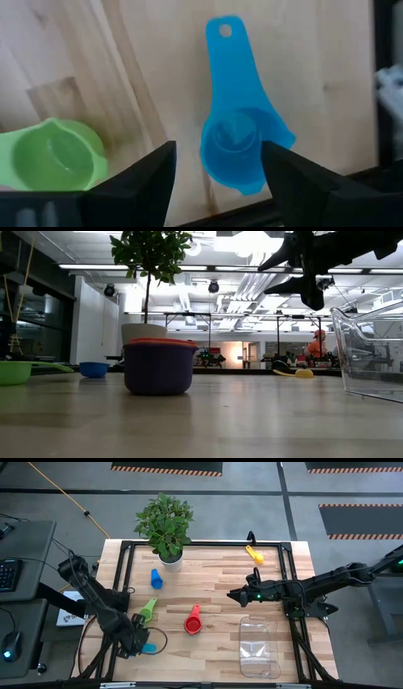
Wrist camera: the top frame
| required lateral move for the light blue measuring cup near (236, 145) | right |
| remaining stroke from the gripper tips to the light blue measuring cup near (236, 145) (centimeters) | 5.6 |
